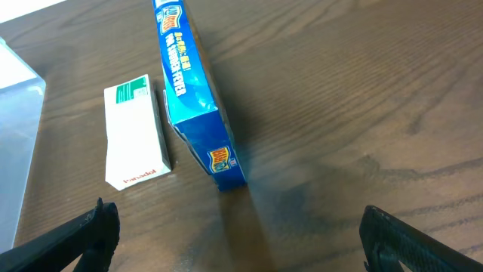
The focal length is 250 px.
left or right: which way must the white leaflet-print box at (136, 159) be moved to line up with the gripper?
A) right B) left
Answer:
A)
Picture-wise, is the blue carton at (195, 109) up or down from the white leaflet-print box at (136, 159)?
A) down B) up
Answer:
B)
hey, is the gripper to the right of the blue carton at (195, 109) right now?
A) No B) Yes
Answer:
B)
Taking the blue carton at (195, 109) as the reference, is the white leaflet-print box at (136, 159) farther or closer from the camera's point of view?
A) farther B) closer
Answer:
A)
